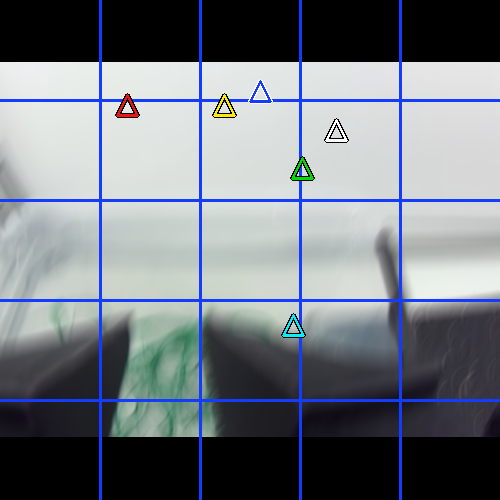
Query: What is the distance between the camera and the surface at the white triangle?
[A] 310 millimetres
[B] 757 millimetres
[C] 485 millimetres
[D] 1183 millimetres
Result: A
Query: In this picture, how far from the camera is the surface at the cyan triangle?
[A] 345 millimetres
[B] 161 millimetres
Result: A
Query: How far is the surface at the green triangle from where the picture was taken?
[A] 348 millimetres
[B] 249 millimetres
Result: A
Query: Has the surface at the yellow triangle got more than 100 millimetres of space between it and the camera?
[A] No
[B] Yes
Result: B
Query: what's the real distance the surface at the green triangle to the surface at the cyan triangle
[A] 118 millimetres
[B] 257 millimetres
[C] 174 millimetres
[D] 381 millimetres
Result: C
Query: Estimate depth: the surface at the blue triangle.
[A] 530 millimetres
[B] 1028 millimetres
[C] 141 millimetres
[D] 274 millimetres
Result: D
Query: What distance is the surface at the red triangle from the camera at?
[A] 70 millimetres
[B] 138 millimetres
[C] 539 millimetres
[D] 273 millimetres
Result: D
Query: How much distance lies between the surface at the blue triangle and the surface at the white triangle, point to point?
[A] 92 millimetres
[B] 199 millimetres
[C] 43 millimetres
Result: A
